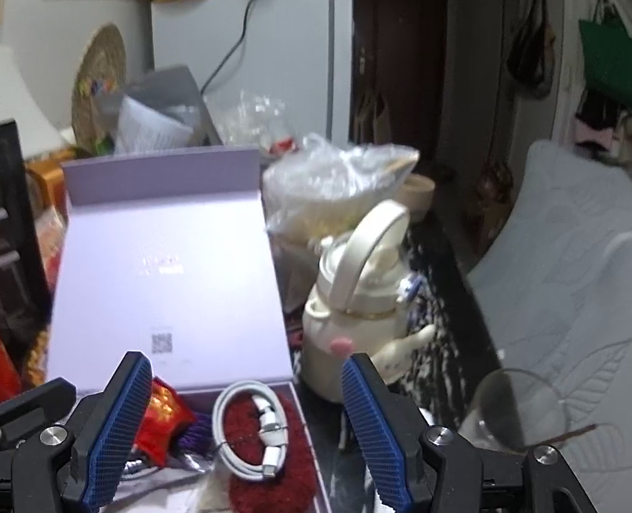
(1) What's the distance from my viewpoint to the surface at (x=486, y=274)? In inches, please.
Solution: 33.2 inches
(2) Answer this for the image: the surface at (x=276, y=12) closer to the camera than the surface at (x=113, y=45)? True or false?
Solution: false
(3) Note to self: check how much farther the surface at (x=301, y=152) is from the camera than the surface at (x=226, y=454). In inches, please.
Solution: 8.9 inches
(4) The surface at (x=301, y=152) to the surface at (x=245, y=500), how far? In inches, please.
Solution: 14.4 inches
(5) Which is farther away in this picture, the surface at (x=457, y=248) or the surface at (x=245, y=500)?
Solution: the surface at (x=457, y=248)
